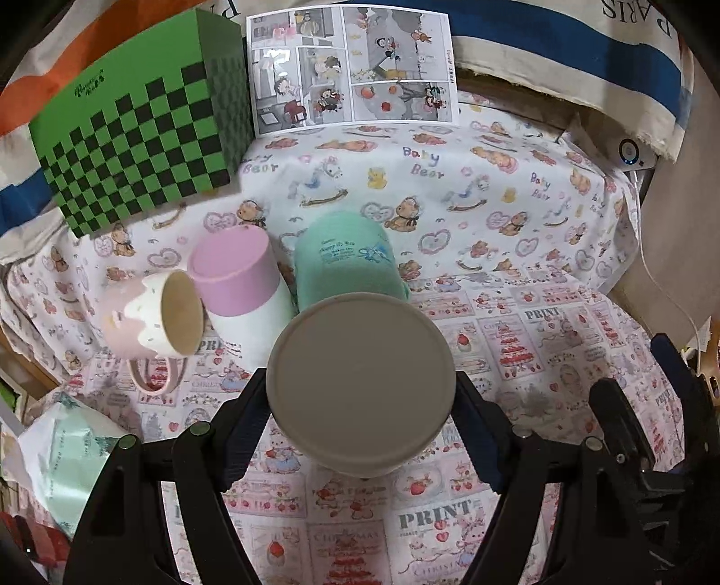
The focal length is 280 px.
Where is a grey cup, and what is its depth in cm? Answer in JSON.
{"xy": [361, 387], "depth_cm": 9.2}
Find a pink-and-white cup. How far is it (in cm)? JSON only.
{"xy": [238, 283], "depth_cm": 16.5}
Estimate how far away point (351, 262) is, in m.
0.194
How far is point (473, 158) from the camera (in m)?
0.198
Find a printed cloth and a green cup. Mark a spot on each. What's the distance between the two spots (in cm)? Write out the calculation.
Printed cloth: pixel (518, 252), depth ≈ 29.5 cm
Green cup: pixel (346, 265), depth ≈ 19.3 cm
Difference across the image ≈ 20.7 cm
Depth difference = 29.5 - 19.3 = 10.2 cm
Straight-line distance = √(difference across the image² + depth difference²) = √(20.7² + 10.2²) = 23.1 cm
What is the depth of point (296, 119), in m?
0.230
